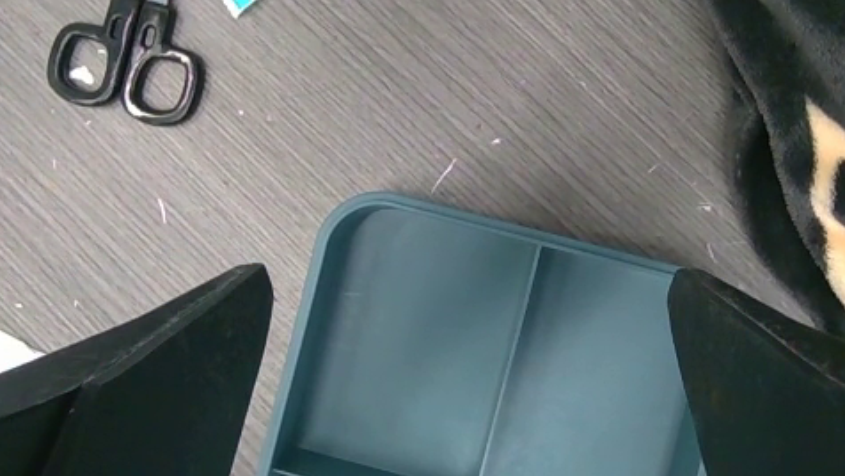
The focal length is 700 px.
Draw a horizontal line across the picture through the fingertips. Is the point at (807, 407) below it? Yes.
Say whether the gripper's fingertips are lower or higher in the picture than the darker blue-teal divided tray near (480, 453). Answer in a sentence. In the picture, the gripper's fingertips appear higher than the darker blue-teal divided tray near (480, 453).
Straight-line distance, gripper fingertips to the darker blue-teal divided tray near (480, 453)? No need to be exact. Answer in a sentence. That's about 15 centimetres.
